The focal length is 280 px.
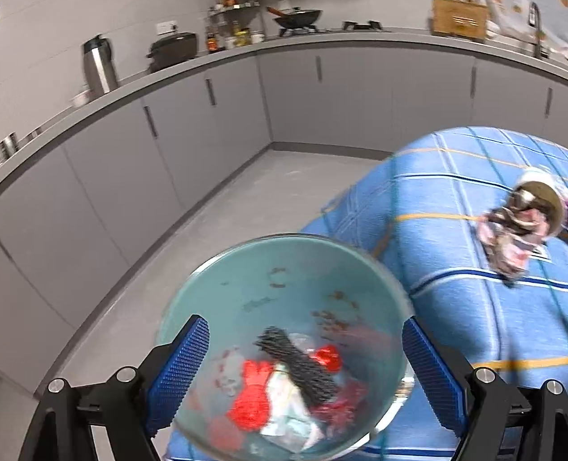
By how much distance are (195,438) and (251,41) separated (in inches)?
78.14

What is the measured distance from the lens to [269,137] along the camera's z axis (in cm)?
183.7

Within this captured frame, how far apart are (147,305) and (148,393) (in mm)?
1143

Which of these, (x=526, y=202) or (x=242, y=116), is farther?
(x=242, y=116)

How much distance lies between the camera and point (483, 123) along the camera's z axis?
107.7 cm

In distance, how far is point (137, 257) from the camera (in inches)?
45.17

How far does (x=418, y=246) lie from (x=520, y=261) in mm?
98

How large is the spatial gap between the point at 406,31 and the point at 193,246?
1.824m

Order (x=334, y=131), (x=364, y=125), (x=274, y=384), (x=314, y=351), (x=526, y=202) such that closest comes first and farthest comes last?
(x=526, y=202) → (x=274, y=384) → (x=314, y=351) → (x=364, y=125) → (x=334, y=131)

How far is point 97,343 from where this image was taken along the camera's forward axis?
0.906 metres

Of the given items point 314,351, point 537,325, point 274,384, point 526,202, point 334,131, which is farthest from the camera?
point 334,131

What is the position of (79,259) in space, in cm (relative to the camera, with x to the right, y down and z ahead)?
(-81.1, 9.8, 87.1)

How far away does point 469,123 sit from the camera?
1125 mm

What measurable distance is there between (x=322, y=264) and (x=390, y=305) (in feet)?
0.300

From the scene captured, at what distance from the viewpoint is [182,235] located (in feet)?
4.427

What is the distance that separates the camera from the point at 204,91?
4.073ft

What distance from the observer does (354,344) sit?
1.055 ft

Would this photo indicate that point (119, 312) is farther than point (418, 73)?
No

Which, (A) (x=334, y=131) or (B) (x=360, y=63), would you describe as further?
(A) (x=334, y=131)

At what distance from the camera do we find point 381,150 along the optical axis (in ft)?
4.999

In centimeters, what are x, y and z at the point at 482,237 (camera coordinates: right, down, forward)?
(17.9, 0.4, 20.3)

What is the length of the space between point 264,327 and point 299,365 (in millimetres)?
69

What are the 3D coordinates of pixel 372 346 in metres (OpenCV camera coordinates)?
(0.095, 0.125, 0.270)
